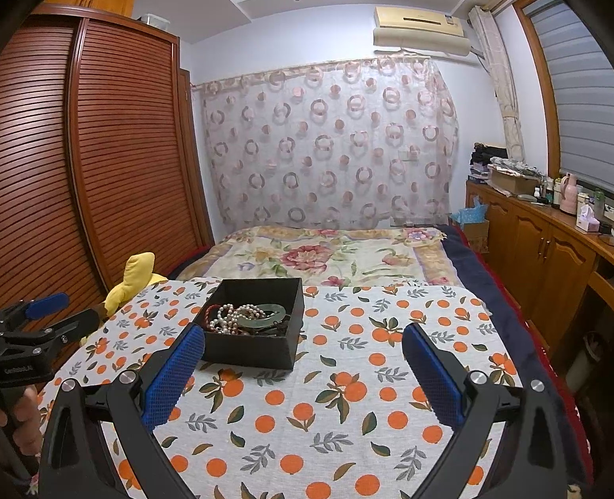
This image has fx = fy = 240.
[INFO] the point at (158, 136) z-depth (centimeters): 98
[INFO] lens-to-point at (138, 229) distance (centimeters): 90
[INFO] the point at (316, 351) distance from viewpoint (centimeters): 29
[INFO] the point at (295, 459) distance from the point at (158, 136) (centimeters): 135
